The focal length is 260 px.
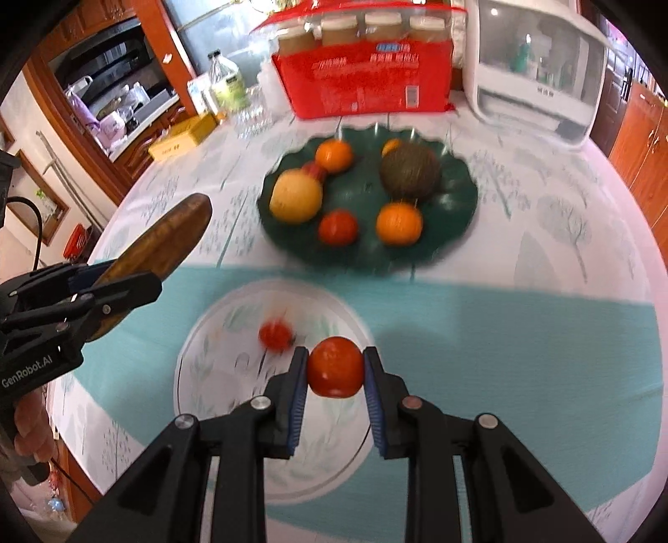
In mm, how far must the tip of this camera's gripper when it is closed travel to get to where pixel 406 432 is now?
65

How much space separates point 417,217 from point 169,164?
58.1 centimetres

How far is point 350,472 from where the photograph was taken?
0.505 ft

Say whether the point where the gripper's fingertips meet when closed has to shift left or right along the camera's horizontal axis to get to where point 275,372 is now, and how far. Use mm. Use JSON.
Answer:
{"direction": "left", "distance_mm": 51}

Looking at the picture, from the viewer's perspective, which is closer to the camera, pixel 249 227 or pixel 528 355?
pixel 528 355

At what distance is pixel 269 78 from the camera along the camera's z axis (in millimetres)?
374

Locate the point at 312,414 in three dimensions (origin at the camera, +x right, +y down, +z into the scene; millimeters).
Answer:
(-17, 99, 181)

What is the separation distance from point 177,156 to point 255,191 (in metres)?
0.362

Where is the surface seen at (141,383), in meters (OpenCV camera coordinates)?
(-0.225, 0.112, 0.217)

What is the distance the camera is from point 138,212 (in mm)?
389

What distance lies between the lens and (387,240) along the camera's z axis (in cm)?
21.5

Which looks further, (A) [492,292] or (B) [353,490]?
(A) [492,292]

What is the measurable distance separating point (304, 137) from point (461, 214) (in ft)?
0.959

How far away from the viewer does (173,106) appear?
110.2 cm

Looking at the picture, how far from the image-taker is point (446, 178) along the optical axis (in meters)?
0.248

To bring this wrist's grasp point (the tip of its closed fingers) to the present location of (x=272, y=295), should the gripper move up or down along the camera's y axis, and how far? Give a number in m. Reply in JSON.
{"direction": "up", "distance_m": 0.028}

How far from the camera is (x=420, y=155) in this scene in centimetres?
20.7

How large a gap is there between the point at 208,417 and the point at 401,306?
0.201 meters

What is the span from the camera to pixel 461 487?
0.129m

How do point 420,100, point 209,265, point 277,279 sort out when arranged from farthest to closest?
point 420,100, point 209,265, point 277,279

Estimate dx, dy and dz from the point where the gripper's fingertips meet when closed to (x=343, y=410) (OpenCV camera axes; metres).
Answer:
(0.005, 0.057, 0.049)

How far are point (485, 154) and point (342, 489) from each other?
42.1 cm

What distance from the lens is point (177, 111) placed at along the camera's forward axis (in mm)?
1157

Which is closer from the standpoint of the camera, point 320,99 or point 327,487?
point 327,487

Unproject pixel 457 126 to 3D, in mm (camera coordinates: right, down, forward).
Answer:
(201, -265, 323)

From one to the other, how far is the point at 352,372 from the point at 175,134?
2.187 ft

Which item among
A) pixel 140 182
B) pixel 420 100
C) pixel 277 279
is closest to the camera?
pixel 277 279
